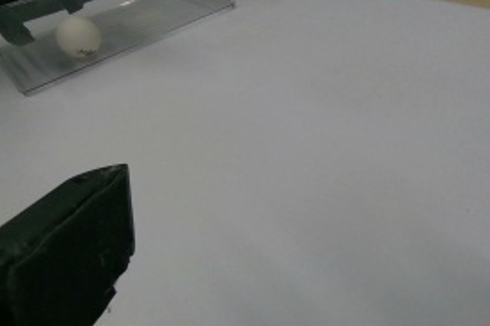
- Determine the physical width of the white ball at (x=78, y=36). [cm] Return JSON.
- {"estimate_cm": 4}
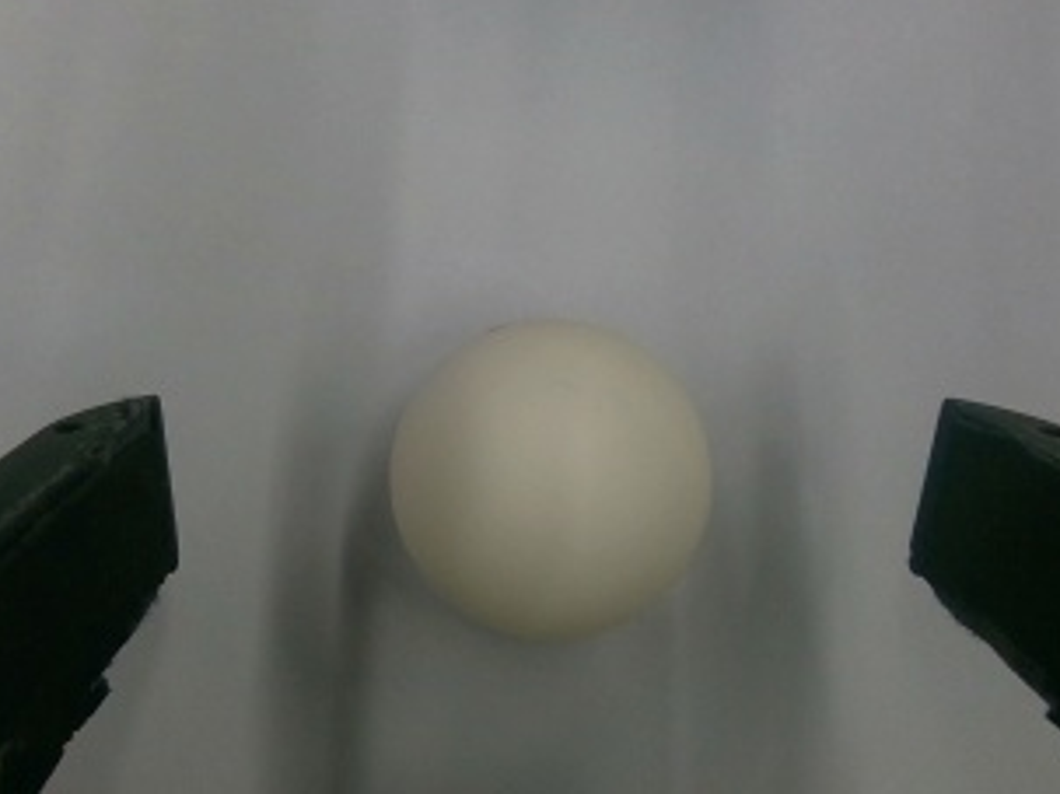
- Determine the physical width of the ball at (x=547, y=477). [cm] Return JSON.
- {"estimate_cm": 4}
